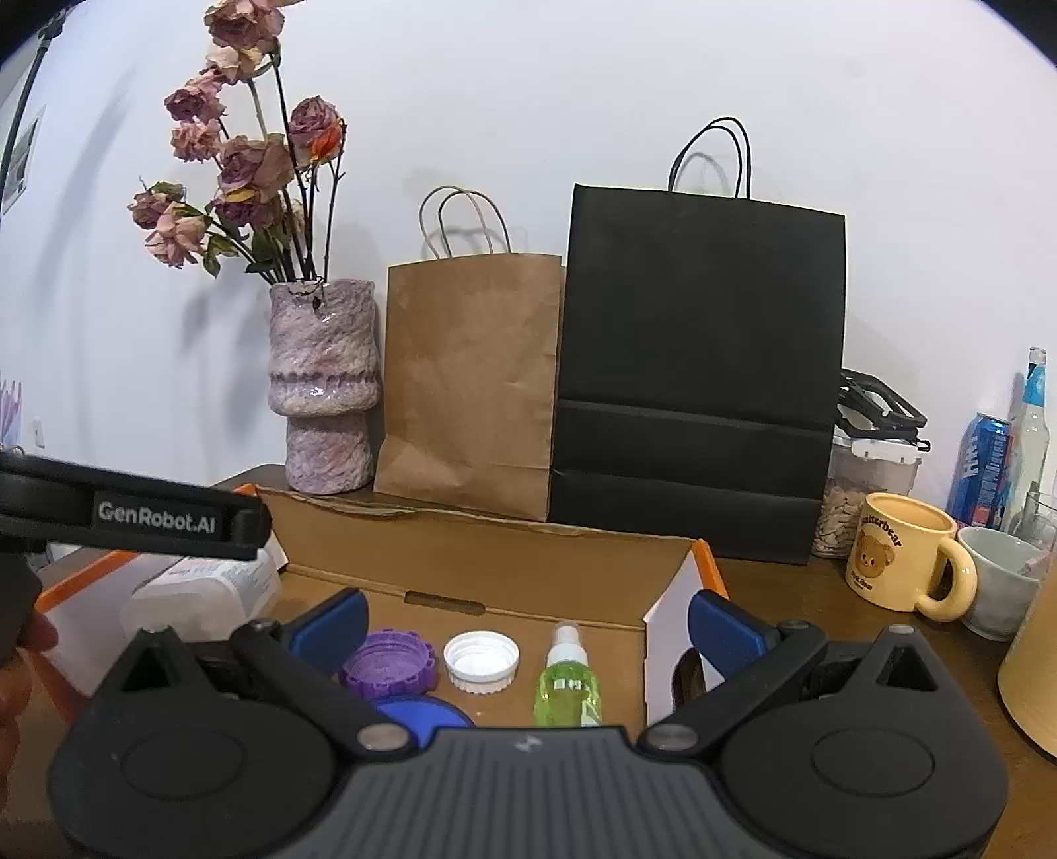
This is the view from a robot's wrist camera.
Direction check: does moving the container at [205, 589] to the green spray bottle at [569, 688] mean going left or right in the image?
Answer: right
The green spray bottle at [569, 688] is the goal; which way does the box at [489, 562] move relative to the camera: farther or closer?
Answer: closer
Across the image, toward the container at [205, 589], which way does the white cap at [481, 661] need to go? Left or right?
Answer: left
